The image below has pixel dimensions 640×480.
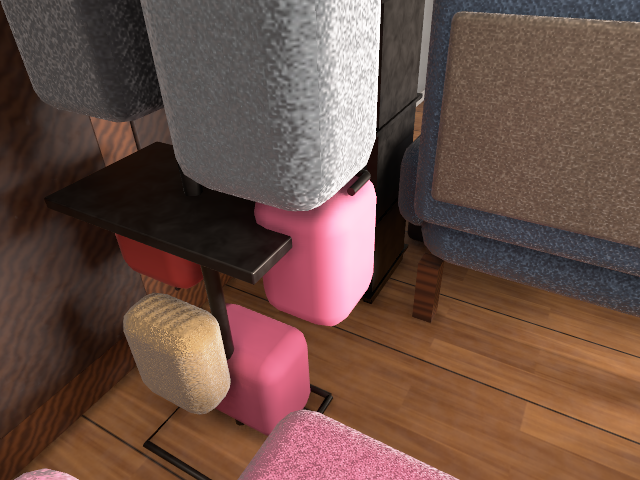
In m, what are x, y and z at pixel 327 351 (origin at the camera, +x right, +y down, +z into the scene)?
(0.029, 0.431, 1.839)

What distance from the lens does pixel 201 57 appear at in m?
0.727

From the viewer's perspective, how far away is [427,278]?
6.009 ft

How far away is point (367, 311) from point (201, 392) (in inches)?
35.64

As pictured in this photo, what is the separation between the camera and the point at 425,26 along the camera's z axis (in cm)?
374.9

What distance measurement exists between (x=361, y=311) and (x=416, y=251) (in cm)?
51.1

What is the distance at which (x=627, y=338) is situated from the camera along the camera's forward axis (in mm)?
1846

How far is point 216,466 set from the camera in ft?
4.836

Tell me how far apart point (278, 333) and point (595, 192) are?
970 millimetres

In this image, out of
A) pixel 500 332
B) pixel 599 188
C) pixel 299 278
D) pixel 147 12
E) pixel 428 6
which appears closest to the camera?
pixel 147 12

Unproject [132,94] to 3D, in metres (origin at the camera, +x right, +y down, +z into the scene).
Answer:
(-0.372, -0.289, 0.944)

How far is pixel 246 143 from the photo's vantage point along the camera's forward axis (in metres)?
0.773

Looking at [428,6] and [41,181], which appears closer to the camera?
[41,181]

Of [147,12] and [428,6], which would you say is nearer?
[147,12]

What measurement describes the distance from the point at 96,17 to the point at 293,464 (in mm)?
931

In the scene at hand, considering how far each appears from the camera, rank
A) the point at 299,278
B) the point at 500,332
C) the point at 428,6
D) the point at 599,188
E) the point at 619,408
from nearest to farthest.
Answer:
the point at 299,278 → the point at 599,188 → the point at 619,408 → the point at 500,332 → the point at 428,6

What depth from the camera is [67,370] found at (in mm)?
1507

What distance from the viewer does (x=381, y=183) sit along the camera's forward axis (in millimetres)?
1753

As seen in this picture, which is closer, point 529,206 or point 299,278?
point 299,278

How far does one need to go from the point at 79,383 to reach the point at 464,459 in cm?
126.7

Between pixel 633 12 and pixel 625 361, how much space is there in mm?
1263

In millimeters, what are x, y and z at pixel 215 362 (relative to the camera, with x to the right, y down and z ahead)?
(-281, 329, 1278)

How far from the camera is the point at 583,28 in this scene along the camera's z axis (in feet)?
3.584
